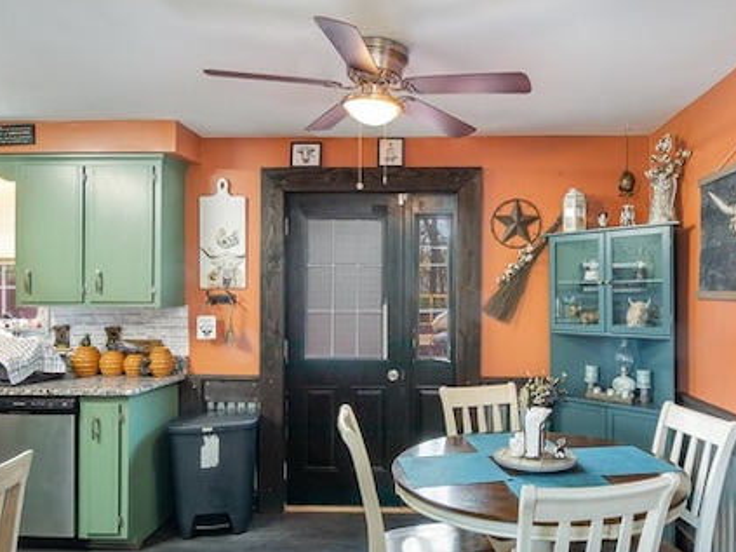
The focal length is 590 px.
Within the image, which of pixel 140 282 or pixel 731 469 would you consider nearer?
pixel 731 469

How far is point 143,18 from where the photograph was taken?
8.07 ft

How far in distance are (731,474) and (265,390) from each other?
111 inches

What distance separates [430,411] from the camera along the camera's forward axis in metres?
3.93

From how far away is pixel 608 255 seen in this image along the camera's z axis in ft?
11.1

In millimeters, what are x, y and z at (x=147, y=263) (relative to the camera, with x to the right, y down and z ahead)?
(-1349, -68, 3823)

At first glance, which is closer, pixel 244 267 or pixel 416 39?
pixel 416 39

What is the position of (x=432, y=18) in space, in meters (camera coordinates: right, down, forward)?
(0.25, -0.99, 2.29)

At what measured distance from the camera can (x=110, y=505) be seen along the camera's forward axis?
3.43m

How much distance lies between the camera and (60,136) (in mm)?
3938

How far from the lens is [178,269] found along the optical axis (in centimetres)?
407

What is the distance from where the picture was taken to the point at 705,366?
2.90m

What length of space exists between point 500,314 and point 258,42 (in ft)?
7.30

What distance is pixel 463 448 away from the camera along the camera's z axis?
8.01 feet

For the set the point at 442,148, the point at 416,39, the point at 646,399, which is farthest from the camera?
the point at 442,148

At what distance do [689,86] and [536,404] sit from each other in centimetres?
194

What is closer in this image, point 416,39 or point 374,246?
point 416,39

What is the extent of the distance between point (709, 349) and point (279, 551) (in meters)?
2.61

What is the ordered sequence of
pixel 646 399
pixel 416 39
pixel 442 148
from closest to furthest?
pixel 416 39 < pixel 646 399 < pixel 442 148

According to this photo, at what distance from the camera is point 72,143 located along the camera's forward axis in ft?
12.9

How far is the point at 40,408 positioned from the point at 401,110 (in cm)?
262

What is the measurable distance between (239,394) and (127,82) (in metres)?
2.01

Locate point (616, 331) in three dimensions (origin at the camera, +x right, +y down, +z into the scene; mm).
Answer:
(1464, 327, 3308)
